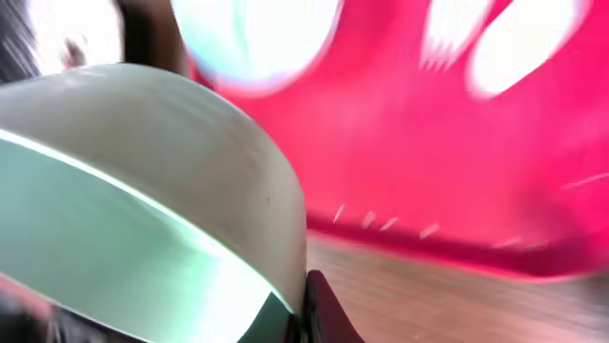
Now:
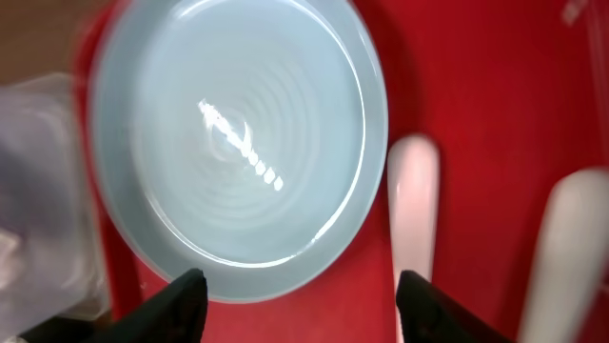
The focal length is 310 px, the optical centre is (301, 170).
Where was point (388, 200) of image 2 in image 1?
out of view
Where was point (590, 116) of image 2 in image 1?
out of view
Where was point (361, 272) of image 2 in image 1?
out of view
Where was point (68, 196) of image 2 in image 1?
out of view
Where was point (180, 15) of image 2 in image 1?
out of view
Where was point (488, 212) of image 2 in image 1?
out of view
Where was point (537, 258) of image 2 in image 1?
out of view
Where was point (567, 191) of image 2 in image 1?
out of view
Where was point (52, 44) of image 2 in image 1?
out of view
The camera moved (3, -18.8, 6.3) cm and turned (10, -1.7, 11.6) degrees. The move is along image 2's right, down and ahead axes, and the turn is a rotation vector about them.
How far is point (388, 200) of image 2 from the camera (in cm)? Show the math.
Same point in image 1: out of view, so can't triangulate
Depth by eye ≈ 14.9 cm
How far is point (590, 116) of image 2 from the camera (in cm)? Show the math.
Same point in image 1: out of view, so can't triangulate
Depth by eye ≈ 12.0 cm
